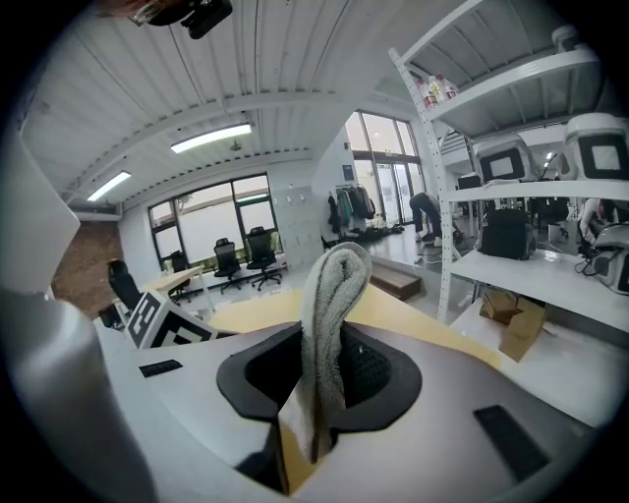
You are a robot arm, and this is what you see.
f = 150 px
Find a folded white cloth. Give the pixel, then the depth in m. Write "None" for anything that's not in the picture.
Answer:
column 328, row 323, 0.1 m
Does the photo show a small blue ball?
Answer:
no
